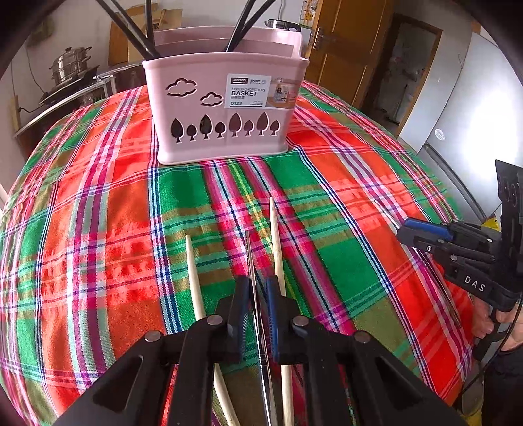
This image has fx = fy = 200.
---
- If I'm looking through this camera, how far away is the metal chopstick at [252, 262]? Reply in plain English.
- Close to 14 centimetres.
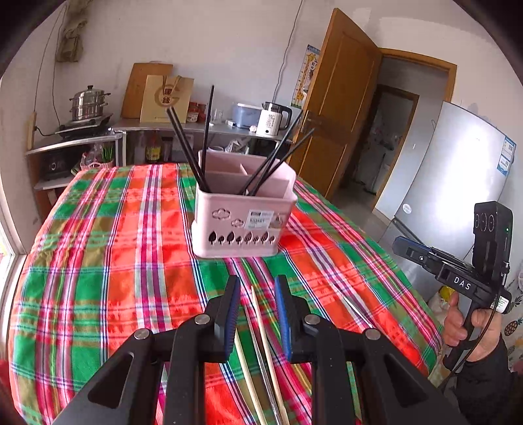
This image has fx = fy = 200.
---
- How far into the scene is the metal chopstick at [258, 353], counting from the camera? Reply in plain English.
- About 20 centimetres from the camera.
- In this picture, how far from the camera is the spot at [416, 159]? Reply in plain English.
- It's about 200 centimetres away.
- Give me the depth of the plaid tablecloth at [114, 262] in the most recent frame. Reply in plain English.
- It's 24 centimetres away.
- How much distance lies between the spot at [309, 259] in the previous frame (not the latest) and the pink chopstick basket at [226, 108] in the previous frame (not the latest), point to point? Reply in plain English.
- The distance is about 15 centimetres.
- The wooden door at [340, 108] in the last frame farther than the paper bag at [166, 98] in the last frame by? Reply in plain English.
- By about 38 centimetres.
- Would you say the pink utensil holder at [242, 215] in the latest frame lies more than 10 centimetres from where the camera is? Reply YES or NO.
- YES
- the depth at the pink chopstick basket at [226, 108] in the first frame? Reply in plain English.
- Roughly 16 centimetres.
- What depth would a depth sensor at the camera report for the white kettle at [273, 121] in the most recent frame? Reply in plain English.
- The depth is 118 centimetres.
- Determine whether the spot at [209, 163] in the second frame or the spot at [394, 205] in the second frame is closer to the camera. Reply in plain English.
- Closer: the spot at [209, 163] in the second frame
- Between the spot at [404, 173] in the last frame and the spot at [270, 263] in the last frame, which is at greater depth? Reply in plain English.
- The spot at [404, 173] in the last frame, I'd say.
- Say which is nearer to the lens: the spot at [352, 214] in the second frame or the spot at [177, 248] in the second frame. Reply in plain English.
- Should be the spot at [177, 248] in the second frame.
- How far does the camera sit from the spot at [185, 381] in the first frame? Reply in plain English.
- 5 centimetres or so.
